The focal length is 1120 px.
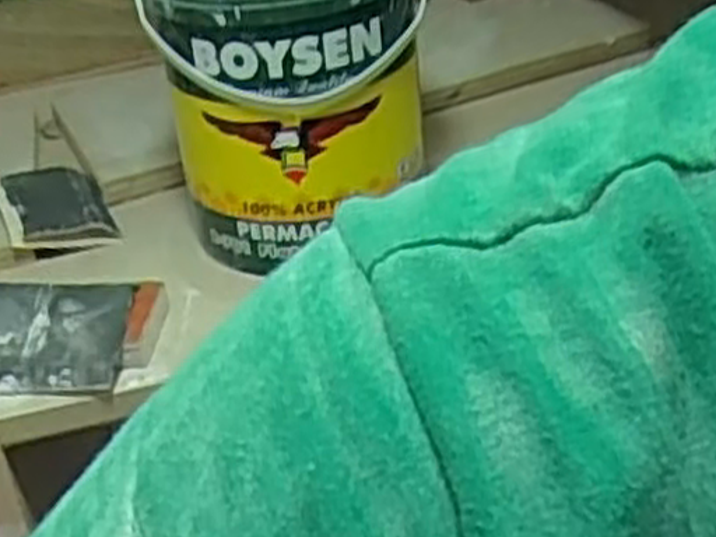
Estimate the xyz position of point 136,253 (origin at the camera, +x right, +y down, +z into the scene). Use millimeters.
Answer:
(-148, -10, 740)

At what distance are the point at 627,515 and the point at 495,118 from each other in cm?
76.6

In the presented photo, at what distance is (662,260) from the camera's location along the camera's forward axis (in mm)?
186

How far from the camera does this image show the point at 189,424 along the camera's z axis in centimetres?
20.4

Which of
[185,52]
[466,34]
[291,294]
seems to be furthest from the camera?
[466,34]

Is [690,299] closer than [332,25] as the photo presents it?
Yes

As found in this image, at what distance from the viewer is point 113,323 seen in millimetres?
645

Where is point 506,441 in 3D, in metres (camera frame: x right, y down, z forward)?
(0.024, 0.027, 0.180)

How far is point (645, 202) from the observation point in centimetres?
18.8

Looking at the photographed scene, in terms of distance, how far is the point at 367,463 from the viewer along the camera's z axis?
0.18m

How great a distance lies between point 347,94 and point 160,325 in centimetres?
17.7

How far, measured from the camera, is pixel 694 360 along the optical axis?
185 mm

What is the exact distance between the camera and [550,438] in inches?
7.00

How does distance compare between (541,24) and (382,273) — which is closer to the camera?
(382,273)

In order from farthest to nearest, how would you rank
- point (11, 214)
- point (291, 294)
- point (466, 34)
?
1. point (466, 34)
2. point (11, 214)
3. point (291, 294)

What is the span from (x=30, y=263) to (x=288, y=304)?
1.851 ft

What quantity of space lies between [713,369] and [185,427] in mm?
92

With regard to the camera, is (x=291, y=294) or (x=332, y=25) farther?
(x=332, y=25)

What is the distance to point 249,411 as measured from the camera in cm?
19.4

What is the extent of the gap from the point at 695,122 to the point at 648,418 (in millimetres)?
57

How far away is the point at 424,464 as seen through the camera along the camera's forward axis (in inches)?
7.04

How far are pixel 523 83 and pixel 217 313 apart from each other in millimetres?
372

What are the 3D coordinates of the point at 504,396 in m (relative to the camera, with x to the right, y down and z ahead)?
(0.023, 0.021, 0.181)
